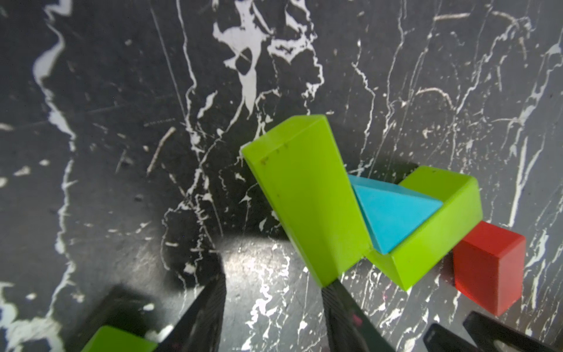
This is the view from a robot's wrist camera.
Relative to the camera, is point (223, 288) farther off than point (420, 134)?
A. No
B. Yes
A
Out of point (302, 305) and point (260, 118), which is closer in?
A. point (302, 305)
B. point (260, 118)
B
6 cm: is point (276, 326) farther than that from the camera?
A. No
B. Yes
B
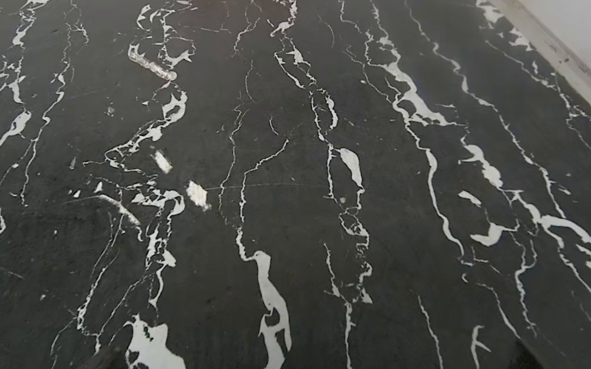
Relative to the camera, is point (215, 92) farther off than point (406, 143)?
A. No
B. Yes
B
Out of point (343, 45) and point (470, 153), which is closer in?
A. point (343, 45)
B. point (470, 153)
B
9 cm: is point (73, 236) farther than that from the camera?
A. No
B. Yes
B
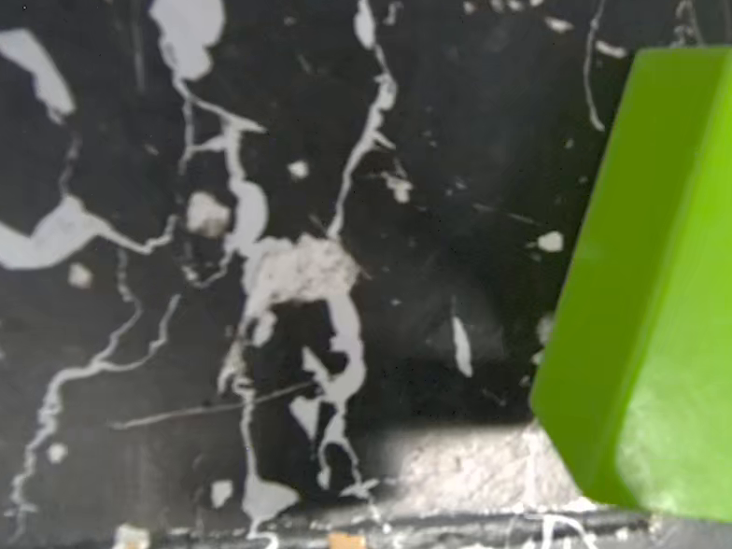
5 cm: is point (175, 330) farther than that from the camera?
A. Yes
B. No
A
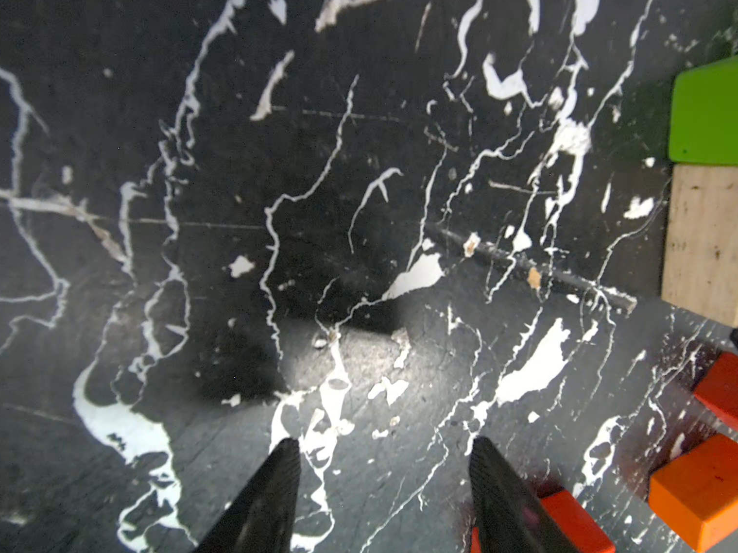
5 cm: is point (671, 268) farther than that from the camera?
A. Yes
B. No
A
